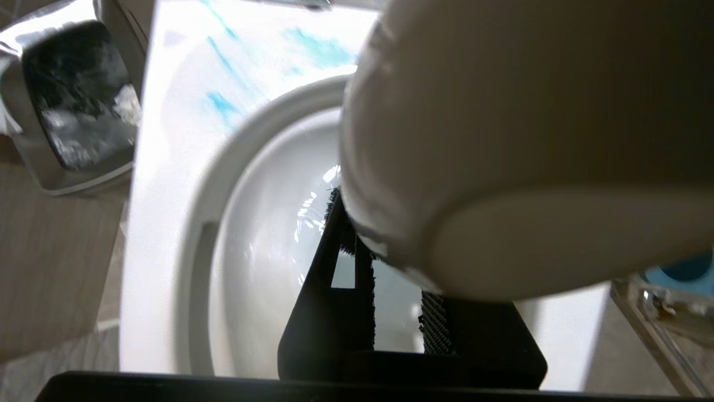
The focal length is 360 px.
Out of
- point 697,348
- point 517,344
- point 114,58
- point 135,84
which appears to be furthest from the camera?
point 697,348

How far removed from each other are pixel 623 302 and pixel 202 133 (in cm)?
73.6

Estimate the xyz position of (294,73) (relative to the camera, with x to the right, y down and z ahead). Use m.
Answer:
(-0.049, -0.099, 0.272)

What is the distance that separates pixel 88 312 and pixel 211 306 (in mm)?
532

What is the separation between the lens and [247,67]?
0.897 feet

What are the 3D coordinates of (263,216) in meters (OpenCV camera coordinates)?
(-0.098, 0.013, 0.373)

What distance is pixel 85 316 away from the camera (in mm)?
667

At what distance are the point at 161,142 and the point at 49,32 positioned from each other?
11.31 inches

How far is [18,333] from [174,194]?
50.8cm

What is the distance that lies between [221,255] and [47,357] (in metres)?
0.36

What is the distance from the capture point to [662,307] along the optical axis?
586 mm

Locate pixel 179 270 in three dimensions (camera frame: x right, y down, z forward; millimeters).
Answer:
(-136, 51, 273)

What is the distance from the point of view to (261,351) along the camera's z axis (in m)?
0.36

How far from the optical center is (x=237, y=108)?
0.27m

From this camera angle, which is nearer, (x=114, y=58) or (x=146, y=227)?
(x=146, y=227)

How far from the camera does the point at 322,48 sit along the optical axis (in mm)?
271

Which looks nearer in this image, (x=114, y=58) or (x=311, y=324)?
(x=311, y=324)

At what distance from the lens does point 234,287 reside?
1.140ft

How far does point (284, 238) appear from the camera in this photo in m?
0.40

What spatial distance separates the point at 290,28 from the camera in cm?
27.2

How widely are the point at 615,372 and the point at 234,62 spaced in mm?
794

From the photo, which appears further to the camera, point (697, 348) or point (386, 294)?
point (697, 348)

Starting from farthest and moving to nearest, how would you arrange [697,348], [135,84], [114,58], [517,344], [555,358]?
[697,348], [114,58], [135,84], [555,358], [517,344]
